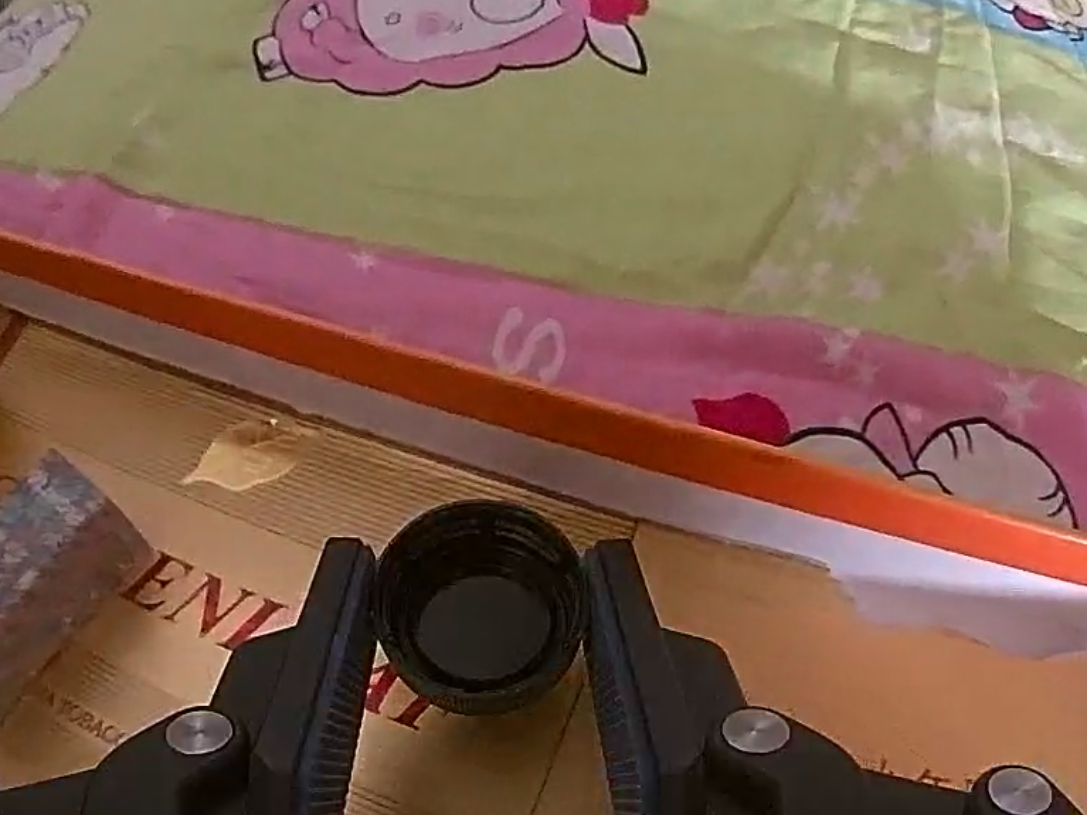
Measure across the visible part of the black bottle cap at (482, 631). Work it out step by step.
Actual size: about 3.2 cm
Edges: (482, 499), (482, 716)
Apparent size = 716 - 499 = 217 px
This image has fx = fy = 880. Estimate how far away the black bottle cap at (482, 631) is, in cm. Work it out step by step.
Depth = focal length * actual size / apparent size = 880 * 3.2 / 217 = 13.0 cm
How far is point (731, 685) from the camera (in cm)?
9.1
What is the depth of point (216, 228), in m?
0.201
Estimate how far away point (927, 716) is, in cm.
12.1
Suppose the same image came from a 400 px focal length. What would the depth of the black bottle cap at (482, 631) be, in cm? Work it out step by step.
Depth = focal length * actual size / apparent size = 400 * 3.2 / 217 = 5.9 cm
